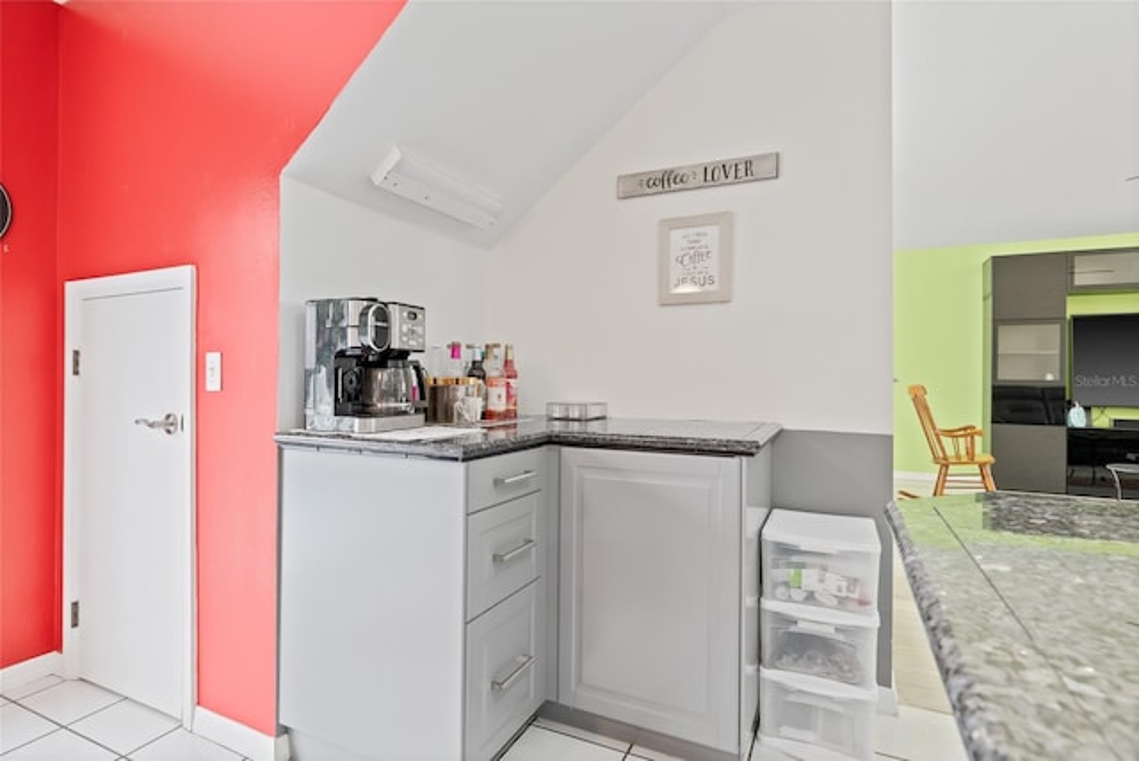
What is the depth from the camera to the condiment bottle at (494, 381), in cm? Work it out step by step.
Edge pixels: (493, 342), (495, 420)
Actual size parallel to the image plane ≈ 33.0 cm
Size in the image = √((495 − 493)² + (420 − 342)²) = 78 px
Focal length ≈ 580 px
Distance = focal length × actual size / size in the image = 580 × 33.0 / 78 = 245.4 cm
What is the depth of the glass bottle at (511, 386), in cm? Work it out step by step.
Edge pixels: (510, 344), (511, 419)
Actual size parallel to the image plane ≈ 33.1 cm
Size in the image = √((511 − 510)² + (419 − 344)²) = 75 px
Distance = focal length × actual size / size in the image = 580 × 33.1 / 75 = 256.0 cm
